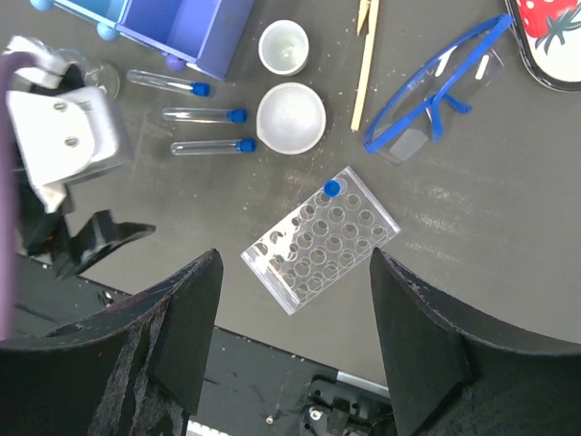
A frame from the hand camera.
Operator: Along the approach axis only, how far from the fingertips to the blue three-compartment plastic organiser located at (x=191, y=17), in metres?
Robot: 0.305 m along the approach axis.
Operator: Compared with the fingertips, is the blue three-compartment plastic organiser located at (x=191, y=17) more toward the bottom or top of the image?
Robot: The blue three-compartment plastic organiser located at (x=191, y=17) is nearer the top of the image than the fingertips.
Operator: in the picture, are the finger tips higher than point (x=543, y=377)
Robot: Yes.
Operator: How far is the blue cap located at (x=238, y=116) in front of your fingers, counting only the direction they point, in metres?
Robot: Around 0.226 m to go.
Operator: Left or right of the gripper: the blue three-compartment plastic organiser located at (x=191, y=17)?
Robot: For the blue three-compartment plastic organiser located at (x=191, y=17), it's left.
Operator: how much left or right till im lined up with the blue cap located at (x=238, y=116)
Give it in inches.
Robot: That's 2.4 in to the left.
